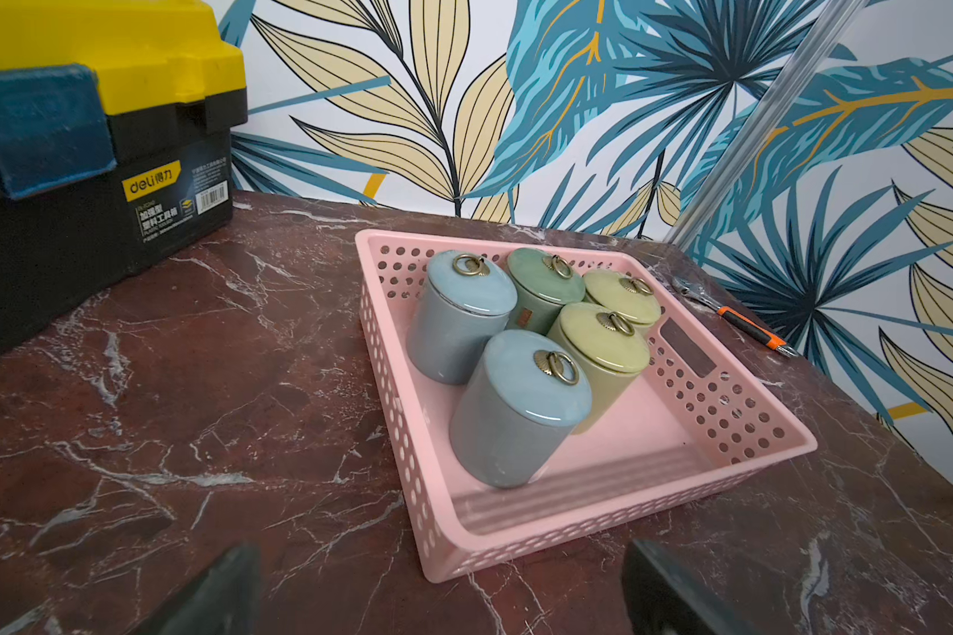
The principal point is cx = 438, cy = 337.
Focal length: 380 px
Quick one: the light blue tea canister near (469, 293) relative to the gripper fingertips, in metres, axes x right, y down, z forward?
Answer:
(0.023, -0.085, 0.204)
